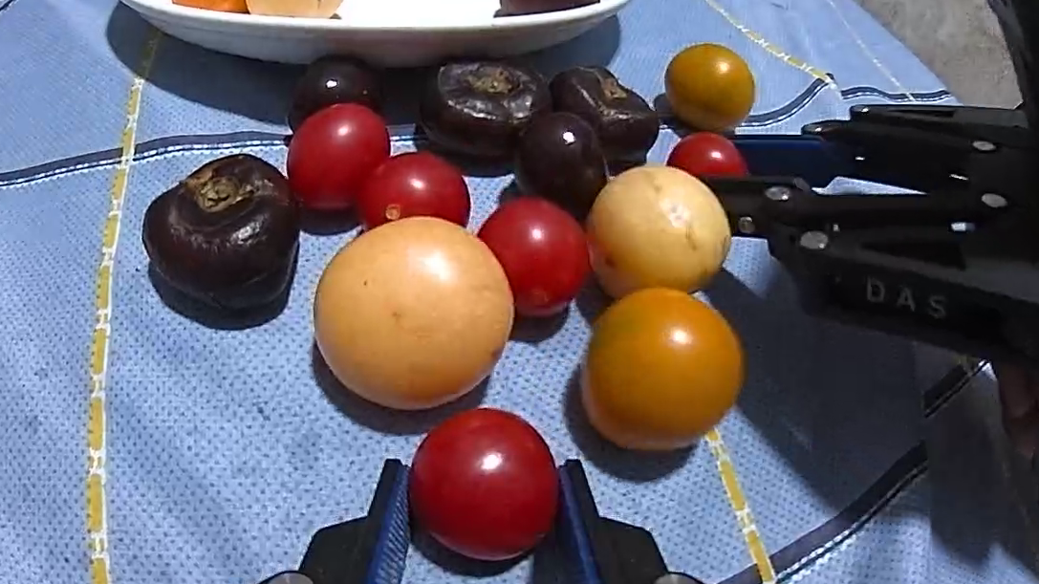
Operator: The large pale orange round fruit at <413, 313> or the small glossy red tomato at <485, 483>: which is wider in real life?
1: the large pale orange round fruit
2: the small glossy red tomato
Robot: 1
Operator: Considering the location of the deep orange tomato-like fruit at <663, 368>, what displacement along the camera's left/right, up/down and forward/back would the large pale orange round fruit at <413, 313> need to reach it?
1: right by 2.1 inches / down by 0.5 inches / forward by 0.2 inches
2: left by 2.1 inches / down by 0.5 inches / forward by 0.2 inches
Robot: 1
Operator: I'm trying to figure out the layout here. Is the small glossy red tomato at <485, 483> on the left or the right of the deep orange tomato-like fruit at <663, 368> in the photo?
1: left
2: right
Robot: 1
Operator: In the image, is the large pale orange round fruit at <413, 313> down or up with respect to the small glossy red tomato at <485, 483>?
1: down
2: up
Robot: 2
